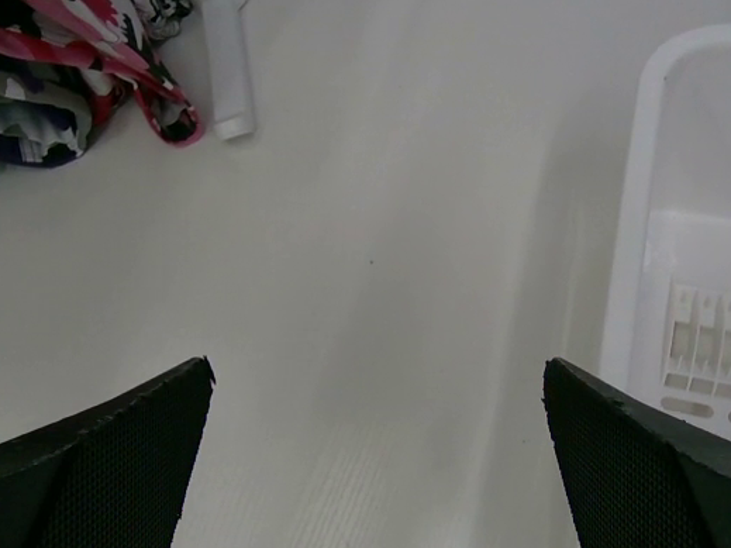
front-most of the spot at (672,517), the pink-red trousers located at (65,34): the spot at (672,517)
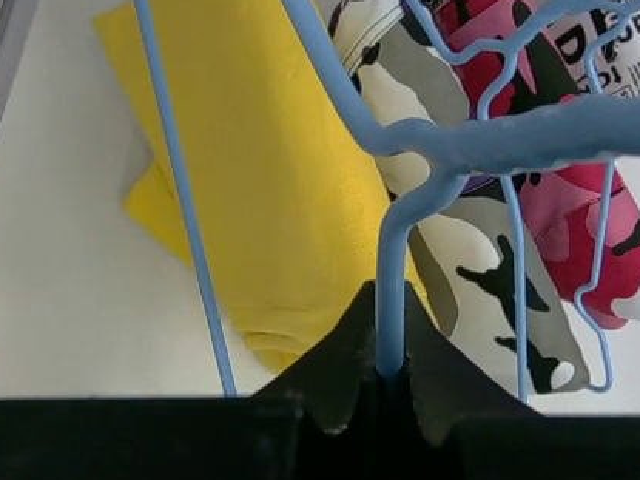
front-most of the spot at (427,40), the spot at (17,0): the spot at (427,40)
